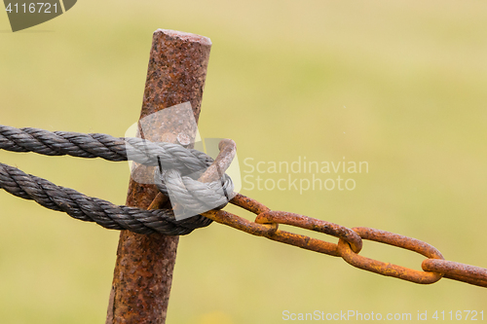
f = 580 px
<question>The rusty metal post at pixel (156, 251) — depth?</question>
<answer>Approximately 275 mm.</answer>
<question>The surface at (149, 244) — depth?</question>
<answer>Approximately 274 mm.</answer>
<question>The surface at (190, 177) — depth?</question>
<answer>Approximately 259 mm.</answer>
